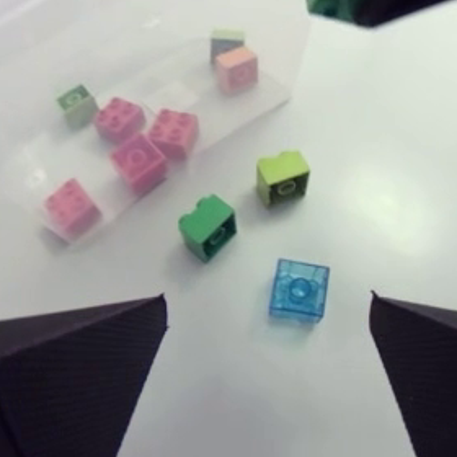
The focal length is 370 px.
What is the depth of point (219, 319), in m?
0.224
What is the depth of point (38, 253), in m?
0.240
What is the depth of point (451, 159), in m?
0.294
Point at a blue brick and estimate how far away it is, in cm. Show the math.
Location: (299, 289)
Edges: (294, 321), (304, 261)
Size in pixels = sqrt((304 - 294)^2 + (321 - 261)^2) = 61 px
True size ≈ 3.7 cm
Depth = focal length * true size / size in pixels = 370 * 3.7 / 61 = 22.4 cm
